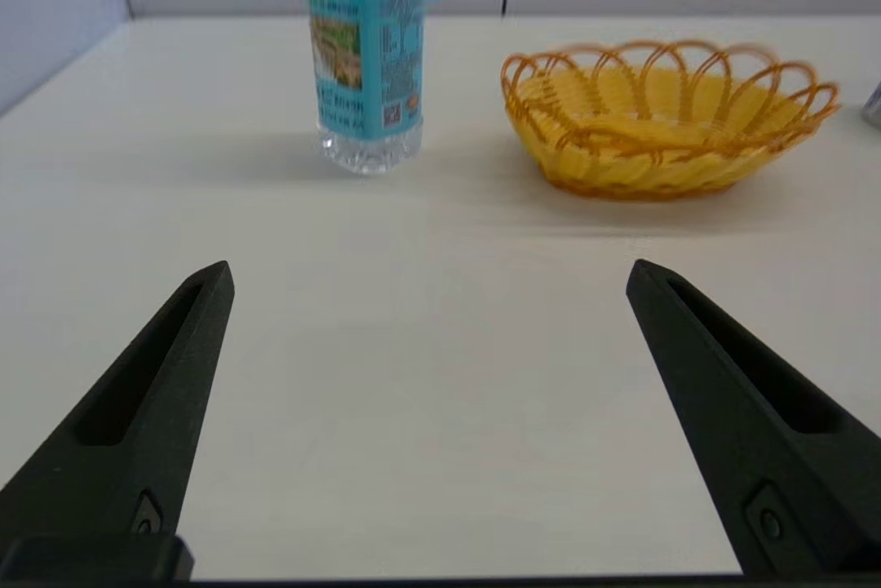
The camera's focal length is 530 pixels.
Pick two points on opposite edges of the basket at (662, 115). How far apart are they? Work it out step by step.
Physical size: about 16.3 cm
Edge pixels: (510, 122), (827, 117)
Apparent size = sqrt((827 - 510)^2 + (122 - 117)^2) = 317 px
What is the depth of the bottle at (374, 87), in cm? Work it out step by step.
Physical size: about 6.1 cm
Edge pixels: (316, 87), (422, 87)
Apparent size = 422 - 316 = 106 px
Distance = focal length * physical size / apparent size = 530 * 6.1 / 106 = 30.5 cm
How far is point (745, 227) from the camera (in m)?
0.29
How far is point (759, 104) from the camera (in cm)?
32.2
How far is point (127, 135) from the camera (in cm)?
37.5
